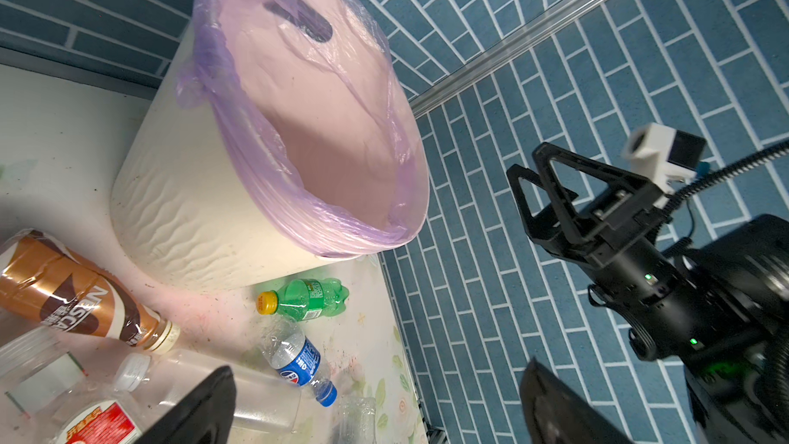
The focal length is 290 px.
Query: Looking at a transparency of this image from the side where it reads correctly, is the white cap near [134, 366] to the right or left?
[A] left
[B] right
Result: A
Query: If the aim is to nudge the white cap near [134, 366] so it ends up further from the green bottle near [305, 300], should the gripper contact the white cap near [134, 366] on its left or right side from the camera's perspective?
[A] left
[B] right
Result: B
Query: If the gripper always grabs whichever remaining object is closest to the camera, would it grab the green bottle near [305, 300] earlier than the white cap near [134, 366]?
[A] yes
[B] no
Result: B
